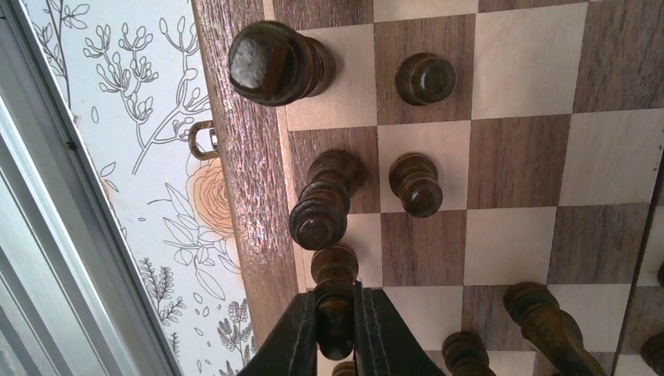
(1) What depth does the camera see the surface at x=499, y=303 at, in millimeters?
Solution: It's roughly 127 mm from the lens.
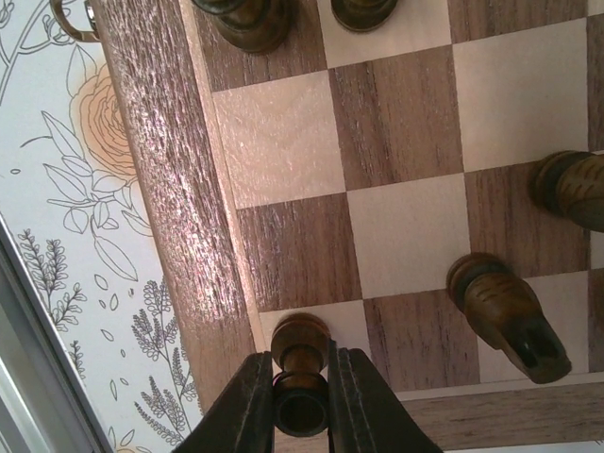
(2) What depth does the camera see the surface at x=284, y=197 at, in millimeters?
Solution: It's roughly 108 mm from the lens.
